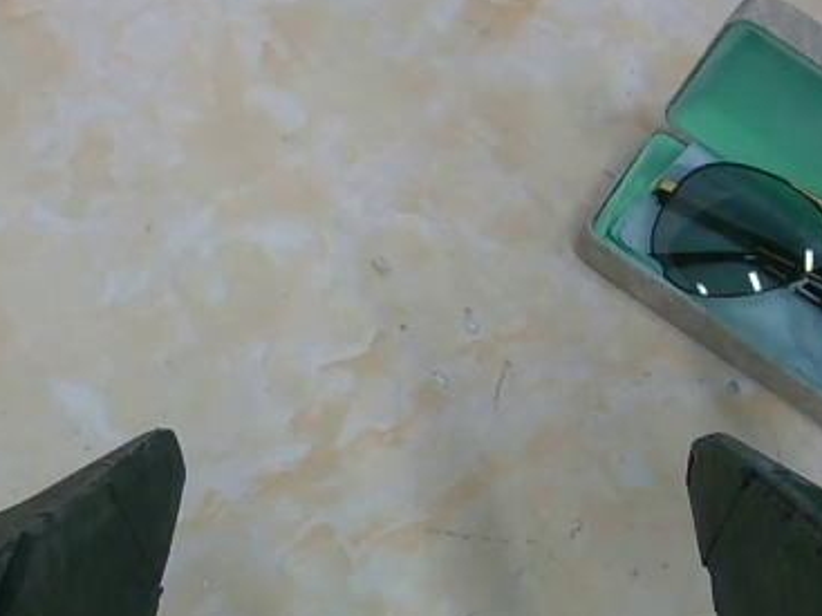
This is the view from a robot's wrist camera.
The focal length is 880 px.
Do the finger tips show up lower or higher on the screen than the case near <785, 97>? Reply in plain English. The finger tips are lower in the picture.
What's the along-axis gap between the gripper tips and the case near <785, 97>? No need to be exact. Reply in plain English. For the fingertips to be even with the case near <785, 97>, the arm must advance 18cm.
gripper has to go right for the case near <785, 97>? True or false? True.
